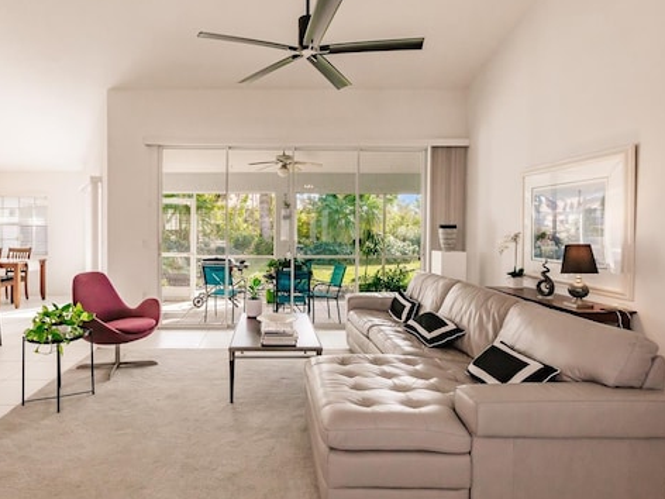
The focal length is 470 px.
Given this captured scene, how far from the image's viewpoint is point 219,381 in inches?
158

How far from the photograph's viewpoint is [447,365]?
3.17 meters

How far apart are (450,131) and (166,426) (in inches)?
191

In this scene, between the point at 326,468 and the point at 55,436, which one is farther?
the point at 55,436

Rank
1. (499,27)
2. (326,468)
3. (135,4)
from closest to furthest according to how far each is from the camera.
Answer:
(326,468), (135,4), (499,27)

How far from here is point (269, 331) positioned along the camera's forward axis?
11.7ft

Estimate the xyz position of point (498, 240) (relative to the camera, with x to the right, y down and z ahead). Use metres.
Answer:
(1.85, -0.11, 5.57)

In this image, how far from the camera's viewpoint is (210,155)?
6.02 m

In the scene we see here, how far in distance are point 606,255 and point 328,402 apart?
8.88 ft

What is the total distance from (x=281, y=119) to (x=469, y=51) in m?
2.32

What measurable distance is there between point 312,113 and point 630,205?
366cm

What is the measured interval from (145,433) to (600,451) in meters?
2.47

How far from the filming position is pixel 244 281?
20.4 ft

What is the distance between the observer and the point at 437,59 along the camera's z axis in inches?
219

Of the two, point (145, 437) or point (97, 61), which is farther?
point (97, 61)

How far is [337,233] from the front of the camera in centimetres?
629

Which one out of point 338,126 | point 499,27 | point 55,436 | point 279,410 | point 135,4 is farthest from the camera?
point 338,126

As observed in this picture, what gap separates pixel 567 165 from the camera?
4.28 m

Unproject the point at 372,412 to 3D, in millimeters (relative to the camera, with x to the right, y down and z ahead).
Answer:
(169, 710, 2124)

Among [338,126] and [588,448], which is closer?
[588,448]

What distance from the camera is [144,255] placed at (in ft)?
19.1

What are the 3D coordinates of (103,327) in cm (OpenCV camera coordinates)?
(-190, 65, 379)

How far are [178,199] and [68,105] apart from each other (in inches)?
78.1
